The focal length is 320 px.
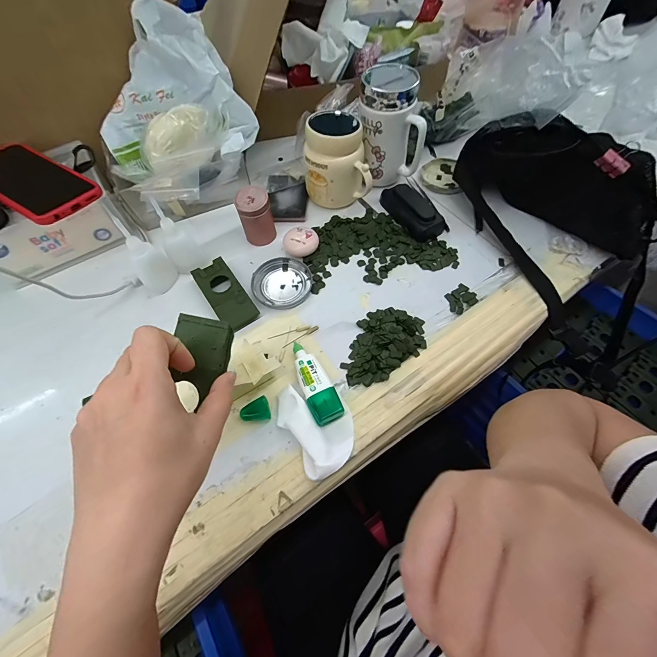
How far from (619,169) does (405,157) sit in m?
0.27

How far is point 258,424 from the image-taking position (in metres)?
0.34

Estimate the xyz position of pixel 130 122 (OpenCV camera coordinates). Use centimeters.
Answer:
(-27.5, -28.6, 43.8)

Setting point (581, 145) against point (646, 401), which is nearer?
point (581, 145)

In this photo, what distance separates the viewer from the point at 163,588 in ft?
0.89

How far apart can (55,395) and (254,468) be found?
255 mm

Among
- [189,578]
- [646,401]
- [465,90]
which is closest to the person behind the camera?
[189,578]

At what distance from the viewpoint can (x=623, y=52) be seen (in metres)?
0.70

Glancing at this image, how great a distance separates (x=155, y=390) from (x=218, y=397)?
54 millimetres

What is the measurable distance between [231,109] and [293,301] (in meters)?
0.29

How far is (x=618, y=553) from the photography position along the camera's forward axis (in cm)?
8.7

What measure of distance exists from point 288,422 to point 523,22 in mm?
935

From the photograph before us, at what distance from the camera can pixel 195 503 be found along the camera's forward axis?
0.999 ft

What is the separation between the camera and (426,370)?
0.35 meters

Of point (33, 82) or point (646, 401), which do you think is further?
point (646, 401)

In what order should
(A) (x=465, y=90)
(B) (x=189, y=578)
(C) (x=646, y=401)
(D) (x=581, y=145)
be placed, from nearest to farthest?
(B) (x=189, y=578), (D) (x=581, y=145), (A) (x=465, y=90), (C) (x=646, y=401)

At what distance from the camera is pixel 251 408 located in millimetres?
337

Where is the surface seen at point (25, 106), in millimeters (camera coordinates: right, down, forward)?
(-399, -292, 415)

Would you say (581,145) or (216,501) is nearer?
(216,501)

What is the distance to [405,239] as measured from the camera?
0.45 m

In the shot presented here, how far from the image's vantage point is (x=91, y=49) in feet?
1.39

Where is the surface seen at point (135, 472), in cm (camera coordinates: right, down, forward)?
(-10.1, 7.5, 16.5)

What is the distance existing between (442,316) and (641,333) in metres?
0.62
